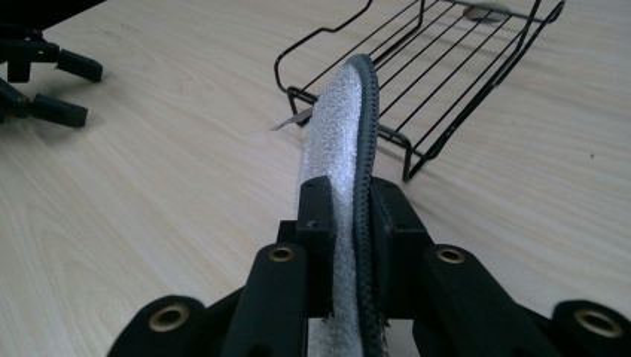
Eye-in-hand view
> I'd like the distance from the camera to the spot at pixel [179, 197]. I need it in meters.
0.25 m
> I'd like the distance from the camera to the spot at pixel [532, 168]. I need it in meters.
0.22 m
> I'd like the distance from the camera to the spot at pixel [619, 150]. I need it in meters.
0.22 m
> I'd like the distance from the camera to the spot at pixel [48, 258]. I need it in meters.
0.24 m
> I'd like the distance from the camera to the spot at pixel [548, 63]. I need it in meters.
0.29 m
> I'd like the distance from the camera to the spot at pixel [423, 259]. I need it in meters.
0.07 m
